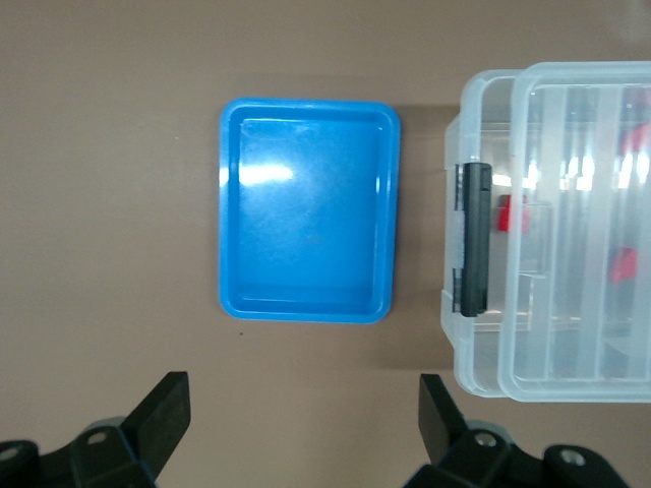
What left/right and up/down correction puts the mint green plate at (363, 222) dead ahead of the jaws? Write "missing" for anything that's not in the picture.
missing

